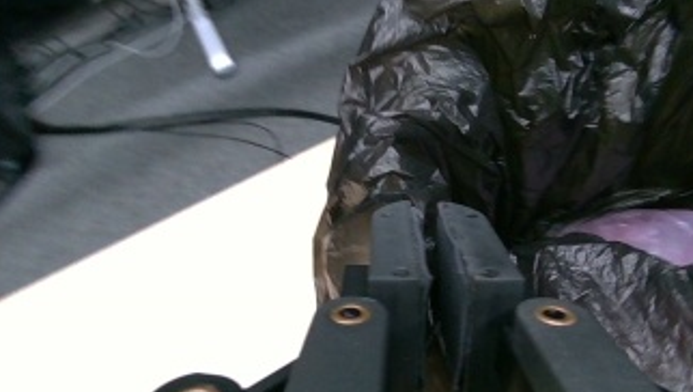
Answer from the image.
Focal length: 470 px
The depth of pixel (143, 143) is 149 cm.
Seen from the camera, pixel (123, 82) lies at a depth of 171 cm.
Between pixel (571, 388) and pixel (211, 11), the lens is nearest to pixel (571, 388).
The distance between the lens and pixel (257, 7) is 191 cm.
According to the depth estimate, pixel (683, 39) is 21 cm from the camera.
